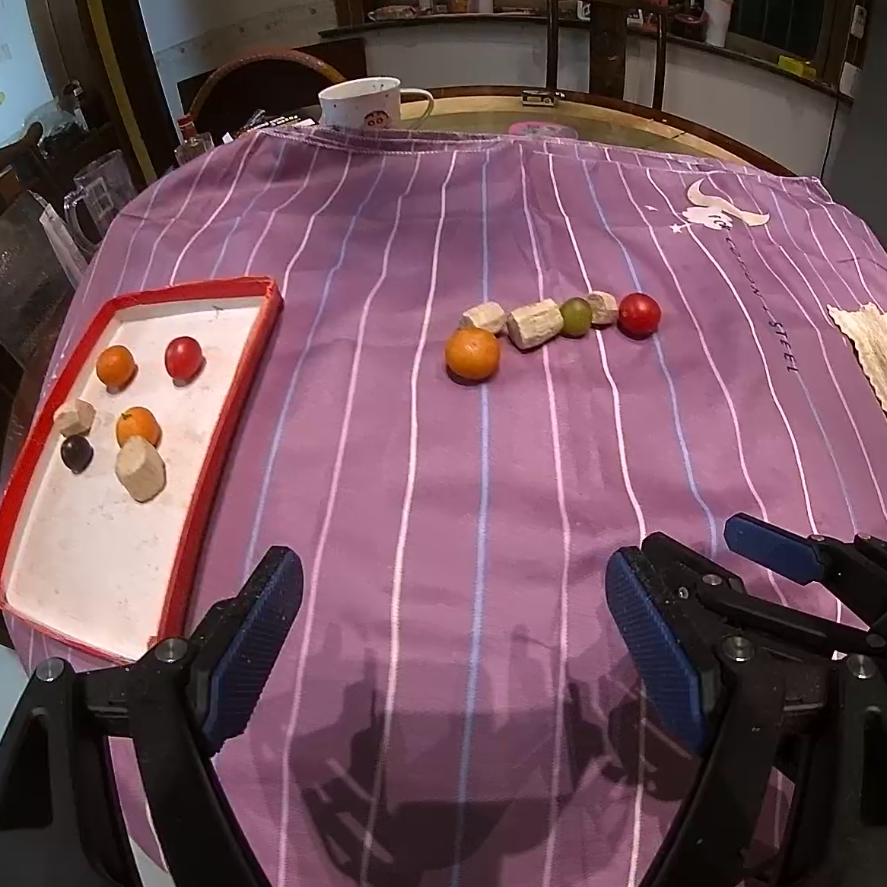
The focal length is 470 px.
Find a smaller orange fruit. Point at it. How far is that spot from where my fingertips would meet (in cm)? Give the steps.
Where the fingertips would meet: pixel (454, 547), depth: about 13.1 cm
Smaller orange fruit: pixel (472, 351), depth: about 28.8 cm
Ahead = object depth - fingertip depth = 28.8 - 13.1 = 15.7 cm
Right of the fingertips: about 1.1 cm
Down from the fingertips: about -8.1 cm
Total distance = sqrt(ahead^2 + right^2 + down^2) = sqrt(15.7^2 + 1.1^2 + (-8.1)^2) = 17.7 cm
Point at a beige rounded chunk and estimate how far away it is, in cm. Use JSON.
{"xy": [138, 468], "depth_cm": 24.4}
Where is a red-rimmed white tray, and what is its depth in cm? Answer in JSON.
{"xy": [91, 564], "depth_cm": 23.4}
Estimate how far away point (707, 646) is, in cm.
7.2
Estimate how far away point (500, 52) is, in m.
1.183
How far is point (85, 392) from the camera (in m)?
0.325
